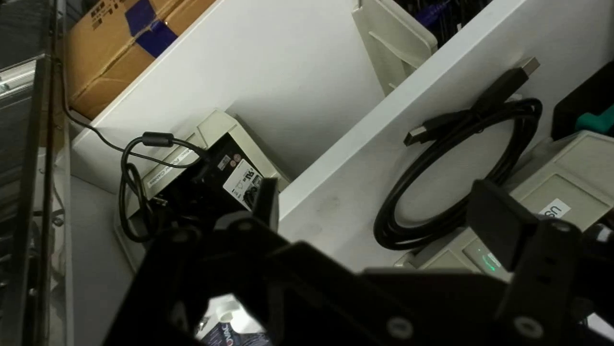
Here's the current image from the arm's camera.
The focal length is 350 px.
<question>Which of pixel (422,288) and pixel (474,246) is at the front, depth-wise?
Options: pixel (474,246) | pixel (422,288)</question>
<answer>pixel (422,288)</answer>
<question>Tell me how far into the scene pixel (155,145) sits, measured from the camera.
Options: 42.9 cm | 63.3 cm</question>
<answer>42.9 cm</answer>
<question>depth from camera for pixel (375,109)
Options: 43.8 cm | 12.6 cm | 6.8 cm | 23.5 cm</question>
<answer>23.5 cm</answer>
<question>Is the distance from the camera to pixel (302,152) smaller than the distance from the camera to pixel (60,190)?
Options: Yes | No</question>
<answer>No</answer>
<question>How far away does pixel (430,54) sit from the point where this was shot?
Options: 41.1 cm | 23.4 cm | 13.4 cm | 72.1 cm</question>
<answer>41.1 cm</answer>
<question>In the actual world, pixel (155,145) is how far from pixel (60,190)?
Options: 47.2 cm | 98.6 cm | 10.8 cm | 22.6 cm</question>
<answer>10.8 cm</answer>
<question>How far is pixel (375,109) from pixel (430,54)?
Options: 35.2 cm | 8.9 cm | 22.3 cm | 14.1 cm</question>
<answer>22.3 cm</answer>
